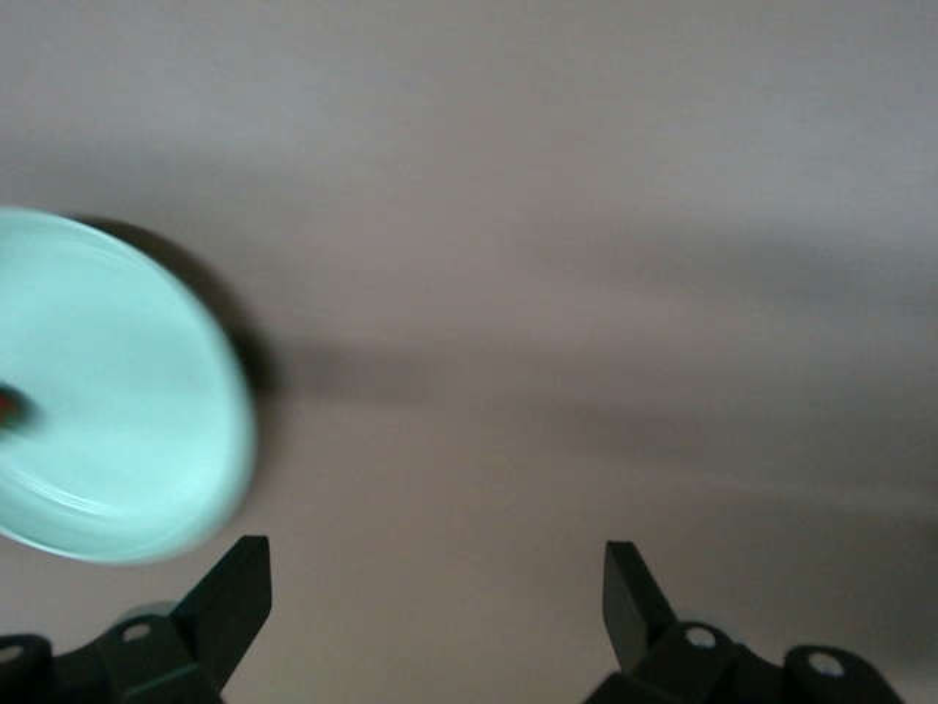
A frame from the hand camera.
Input: If the hand keeps moving straight where it points, how far until the fingertips are level with the pale mint-green plate located at (125, 465), in centimeters?
Output: 16.4 cm
Input: Left or right of the gripper: the pale mint-green plate located at (125, 465)?
Output: Left
